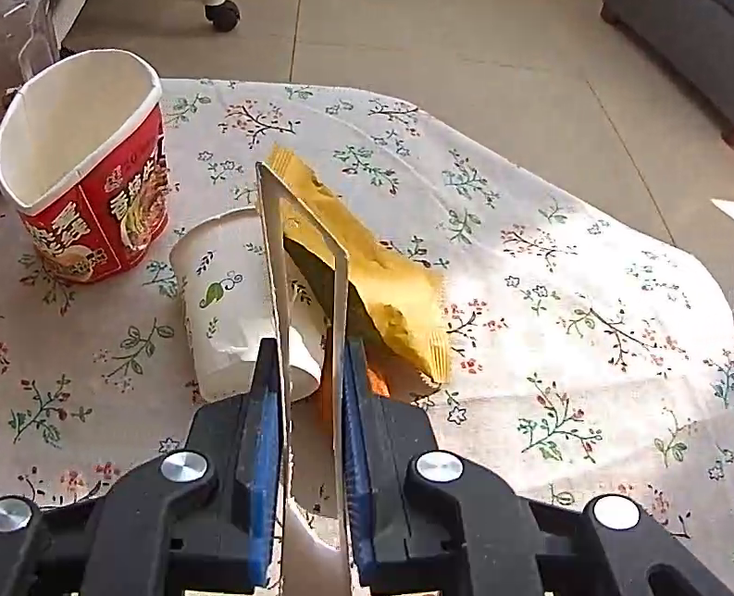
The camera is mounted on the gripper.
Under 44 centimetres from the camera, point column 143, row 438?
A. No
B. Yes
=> B.
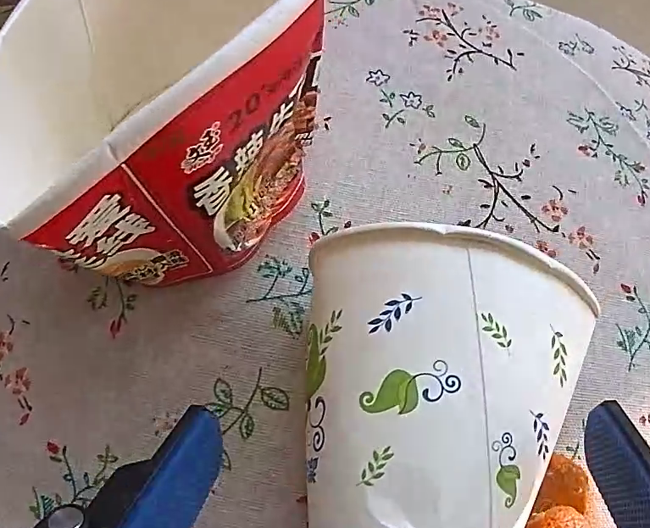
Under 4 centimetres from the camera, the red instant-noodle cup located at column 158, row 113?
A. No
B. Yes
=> A.
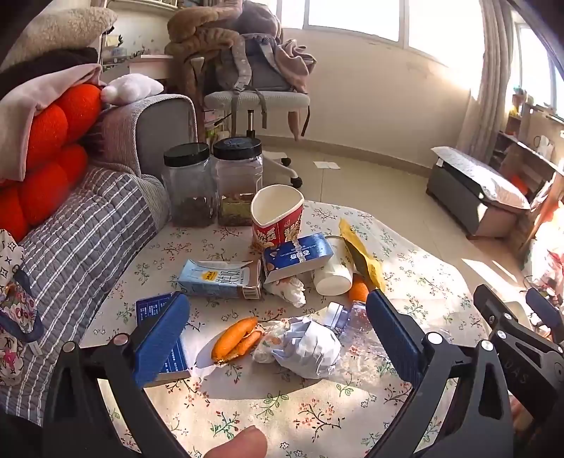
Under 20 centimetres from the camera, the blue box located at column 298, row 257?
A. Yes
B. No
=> B.
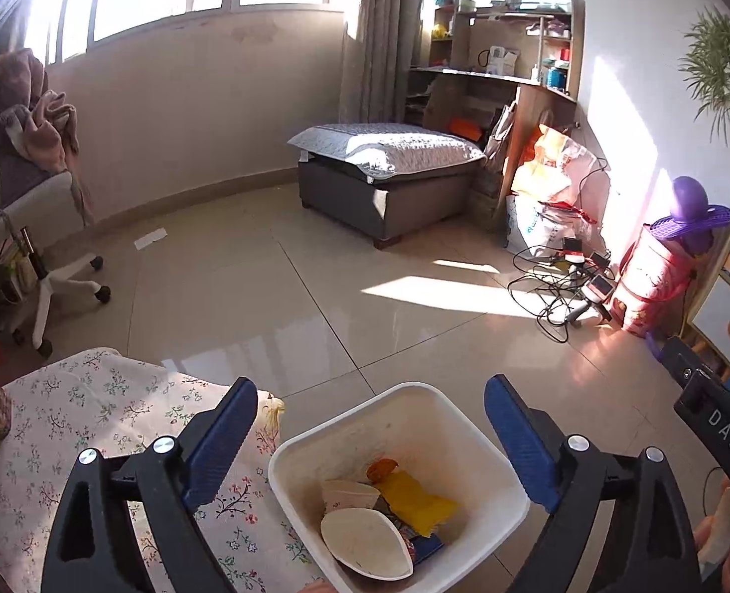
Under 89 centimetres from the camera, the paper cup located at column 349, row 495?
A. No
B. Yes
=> B.
